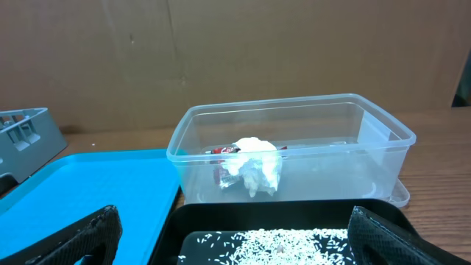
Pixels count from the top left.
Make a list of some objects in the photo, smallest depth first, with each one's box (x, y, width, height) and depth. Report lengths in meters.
clear plastic container: [167, 94, 249, 109], 0.283 m
white plastic bag: [222, 137, 61, 60], 0.298 m
red wrapper: [210, 146, 31, 42], 0.307 m
black tray: [149, 199, 269, 66], 0.308 m
blue tray: [0, 149, 179, 116], 0.422 m
gray plastic basket: [0, 108, 67, 75], 0.511 m

